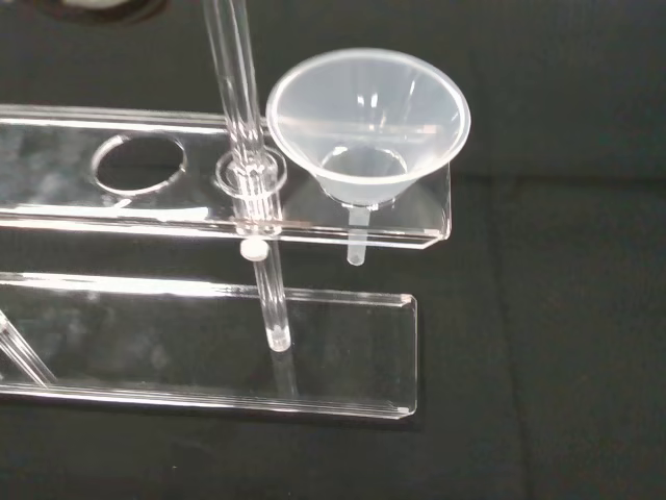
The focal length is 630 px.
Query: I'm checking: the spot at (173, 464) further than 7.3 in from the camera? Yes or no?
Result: yes
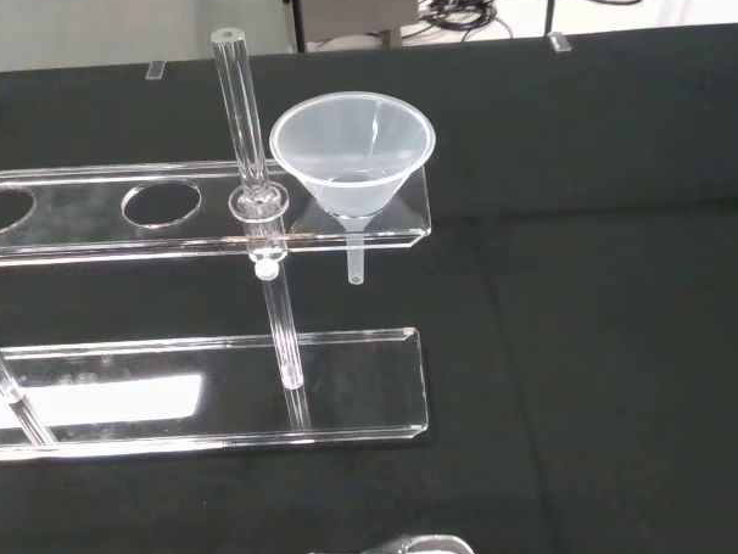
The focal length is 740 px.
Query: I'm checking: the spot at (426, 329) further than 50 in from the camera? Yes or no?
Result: no
